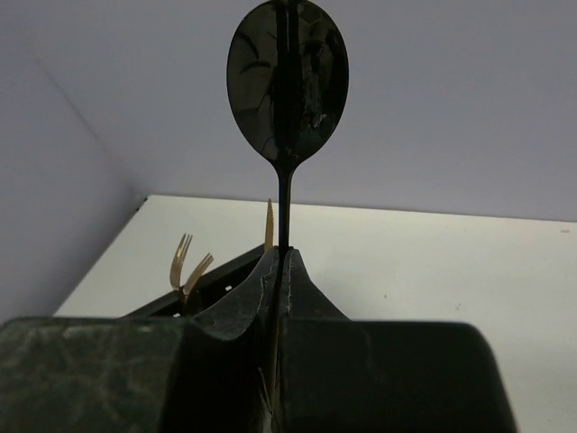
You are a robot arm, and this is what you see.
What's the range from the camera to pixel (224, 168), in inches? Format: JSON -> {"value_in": 23.4}
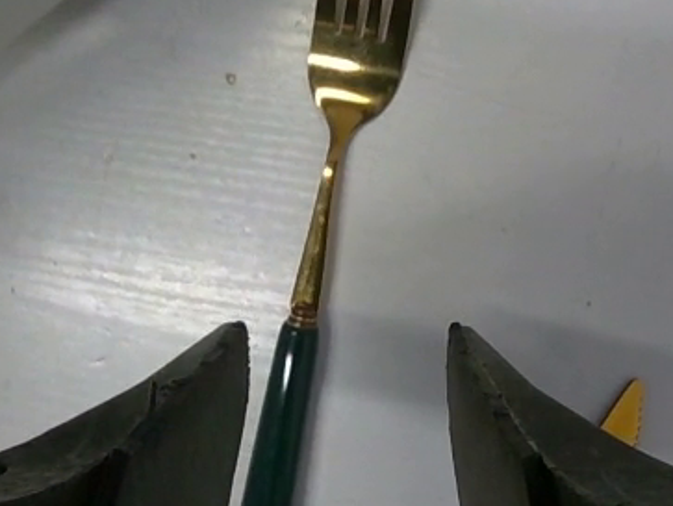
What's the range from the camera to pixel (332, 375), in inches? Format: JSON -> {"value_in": 7.9}
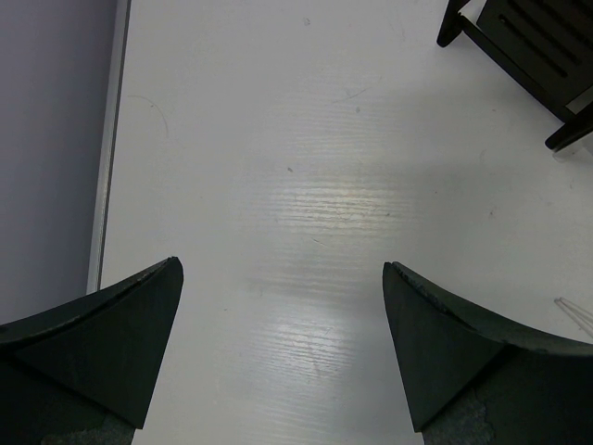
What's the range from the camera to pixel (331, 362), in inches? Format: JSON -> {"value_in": 9.9}
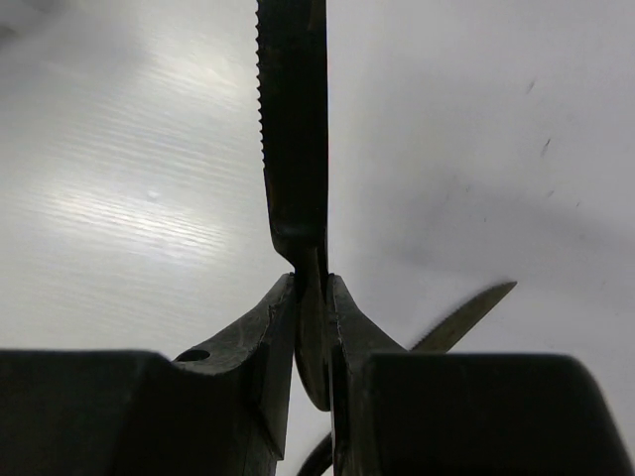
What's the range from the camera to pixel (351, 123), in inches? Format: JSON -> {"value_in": 9.0}
